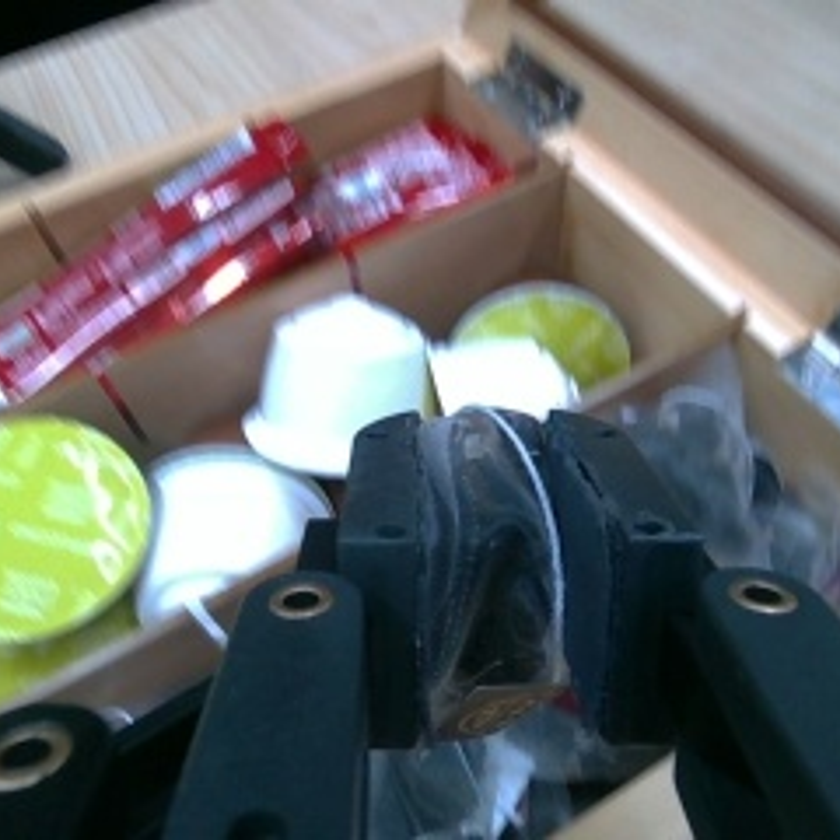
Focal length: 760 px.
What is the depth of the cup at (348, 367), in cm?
18.8
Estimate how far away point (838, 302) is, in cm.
17.1
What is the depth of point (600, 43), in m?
0.221
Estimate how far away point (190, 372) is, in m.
0.197
